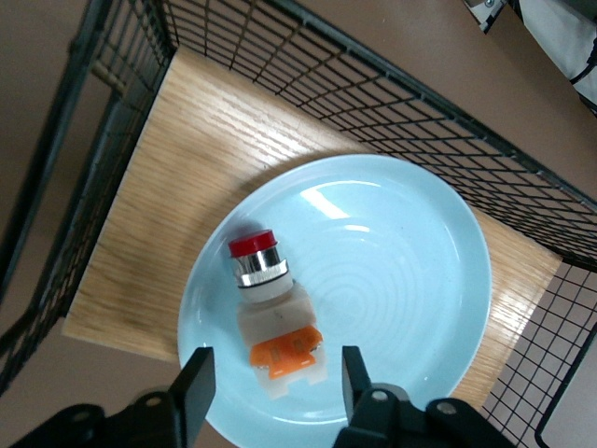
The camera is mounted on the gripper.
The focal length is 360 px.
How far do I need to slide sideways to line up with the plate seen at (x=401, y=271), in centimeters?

right: 7.2

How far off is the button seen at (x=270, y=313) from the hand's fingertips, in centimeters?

2.4

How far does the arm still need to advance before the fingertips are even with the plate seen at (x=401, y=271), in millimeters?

61

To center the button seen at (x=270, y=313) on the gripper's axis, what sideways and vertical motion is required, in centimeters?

left: 0.4 / up: 2.1

